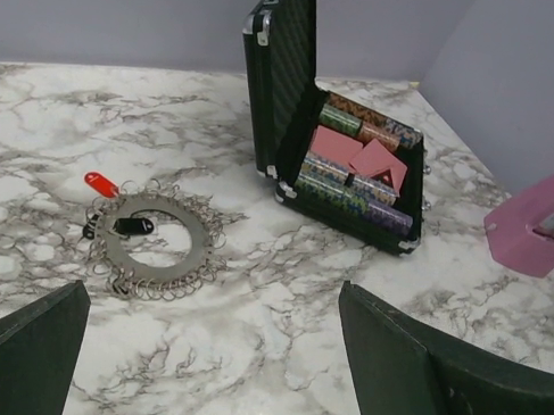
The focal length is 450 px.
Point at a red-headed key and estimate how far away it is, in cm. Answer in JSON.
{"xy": [96, 181], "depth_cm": 55.1}
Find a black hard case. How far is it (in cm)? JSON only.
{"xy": [280, 27], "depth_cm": 51.6}
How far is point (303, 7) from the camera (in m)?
0.637
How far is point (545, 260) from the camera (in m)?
0.669
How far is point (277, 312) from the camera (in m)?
0.512
